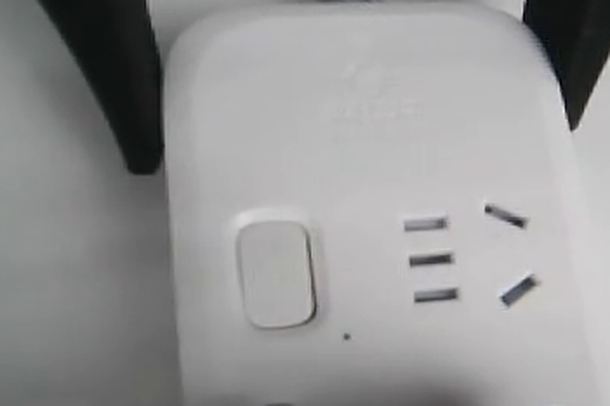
Judging from the image, the switch at column 273, row 248 is about 17 mm long.
The switch at column 273, row 248 is approximately 11 mm in width.
As the crow flies, the power strip at column 372, row 184 to the switch at column 273, row 248 is 20 mm.
